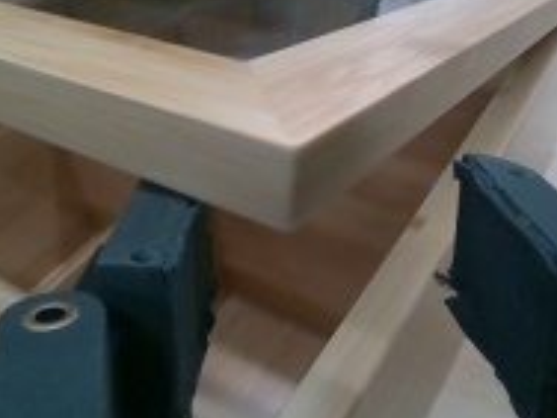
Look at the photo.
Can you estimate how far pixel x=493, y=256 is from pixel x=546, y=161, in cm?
Looks like 20.3 cm.
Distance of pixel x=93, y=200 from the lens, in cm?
Approximately 26.7 cm.
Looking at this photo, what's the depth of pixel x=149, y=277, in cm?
Pixel x=149, y=277 sits about 7.0 cm away.
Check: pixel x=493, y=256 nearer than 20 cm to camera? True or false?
True
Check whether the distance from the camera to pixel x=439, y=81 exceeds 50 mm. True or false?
True
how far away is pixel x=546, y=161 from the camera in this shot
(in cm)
That's 26.7 cm.
